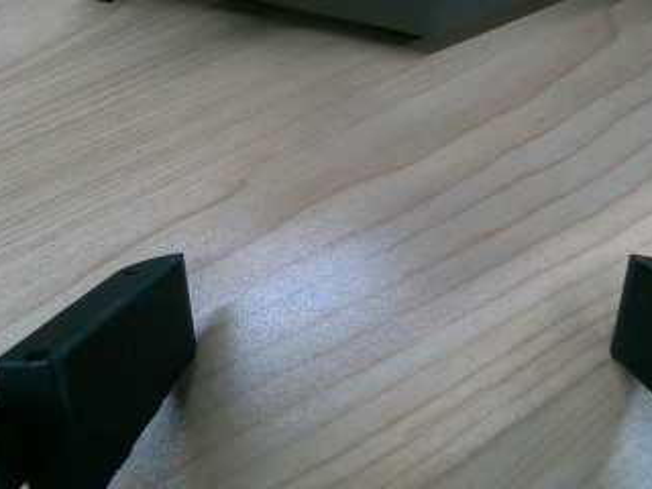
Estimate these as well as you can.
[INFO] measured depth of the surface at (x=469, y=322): 4.9 in
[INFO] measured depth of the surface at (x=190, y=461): 4.5 in
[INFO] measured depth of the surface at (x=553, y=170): 5.8 in
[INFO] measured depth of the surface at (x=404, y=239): 5.4 in
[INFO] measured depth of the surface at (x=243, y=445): 4.5 in
